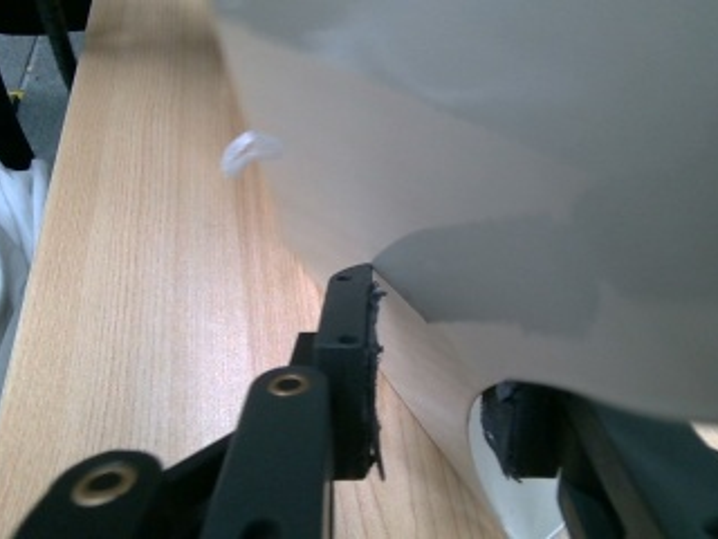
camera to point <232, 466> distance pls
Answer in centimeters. 5.6 cm
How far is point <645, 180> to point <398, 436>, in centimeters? 12.3 cm
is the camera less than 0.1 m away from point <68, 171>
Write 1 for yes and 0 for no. 0
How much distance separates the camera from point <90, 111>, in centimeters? 25.6 cm
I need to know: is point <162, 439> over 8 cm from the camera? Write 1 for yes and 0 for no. 1
